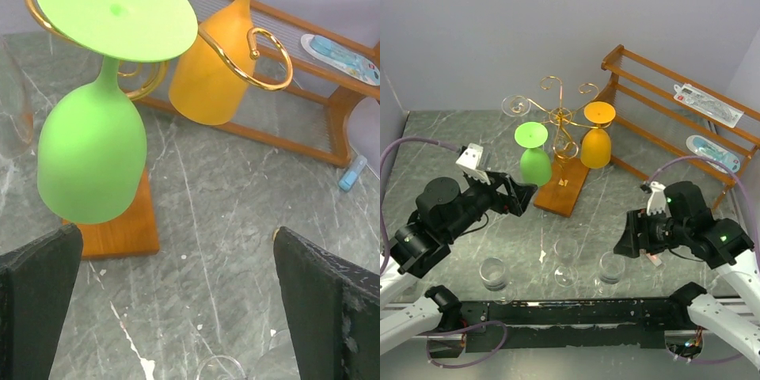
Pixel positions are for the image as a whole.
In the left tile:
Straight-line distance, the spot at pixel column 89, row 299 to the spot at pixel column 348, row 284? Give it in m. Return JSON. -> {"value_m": 0.377}
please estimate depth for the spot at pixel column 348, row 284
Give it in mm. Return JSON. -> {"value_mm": 85}
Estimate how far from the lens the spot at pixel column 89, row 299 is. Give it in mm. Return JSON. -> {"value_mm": 409}
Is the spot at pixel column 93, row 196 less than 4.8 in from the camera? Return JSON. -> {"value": false}
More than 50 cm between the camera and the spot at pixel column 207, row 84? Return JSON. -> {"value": false}
